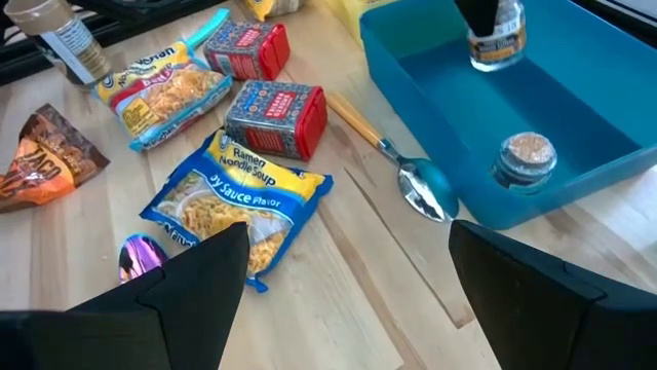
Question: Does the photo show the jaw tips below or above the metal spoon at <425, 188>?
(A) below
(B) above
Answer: A

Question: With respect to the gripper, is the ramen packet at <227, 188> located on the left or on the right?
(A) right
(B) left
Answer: B

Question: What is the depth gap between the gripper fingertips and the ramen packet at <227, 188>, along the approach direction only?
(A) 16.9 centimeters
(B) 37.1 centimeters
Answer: A

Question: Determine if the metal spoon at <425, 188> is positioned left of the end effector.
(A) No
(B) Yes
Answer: A

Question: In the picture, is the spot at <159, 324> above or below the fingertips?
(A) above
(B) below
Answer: B

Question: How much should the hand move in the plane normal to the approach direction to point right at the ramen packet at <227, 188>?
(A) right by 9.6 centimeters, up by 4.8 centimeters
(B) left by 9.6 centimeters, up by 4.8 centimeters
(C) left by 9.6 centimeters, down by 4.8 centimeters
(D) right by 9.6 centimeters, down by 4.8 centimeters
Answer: C

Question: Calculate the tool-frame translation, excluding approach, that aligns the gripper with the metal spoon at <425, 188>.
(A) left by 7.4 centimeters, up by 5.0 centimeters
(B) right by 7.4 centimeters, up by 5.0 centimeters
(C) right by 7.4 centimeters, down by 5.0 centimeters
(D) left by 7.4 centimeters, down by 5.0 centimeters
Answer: C

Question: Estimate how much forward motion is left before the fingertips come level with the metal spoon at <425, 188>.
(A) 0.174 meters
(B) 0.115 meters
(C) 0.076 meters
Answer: A

